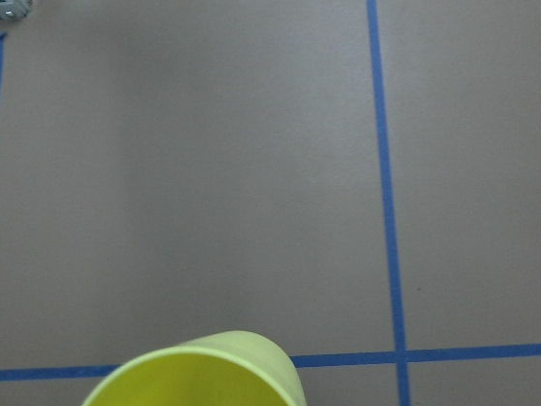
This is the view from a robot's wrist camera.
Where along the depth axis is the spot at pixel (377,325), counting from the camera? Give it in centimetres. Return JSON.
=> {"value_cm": 40.5}
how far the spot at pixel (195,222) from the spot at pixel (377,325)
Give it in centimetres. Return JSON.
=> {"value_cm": 19.4}
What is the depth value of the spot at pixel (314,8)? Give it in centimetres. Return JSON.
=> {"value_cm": 47.1}
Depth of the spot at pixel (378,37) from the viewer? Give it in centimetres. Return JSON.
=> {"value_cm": 46.0}
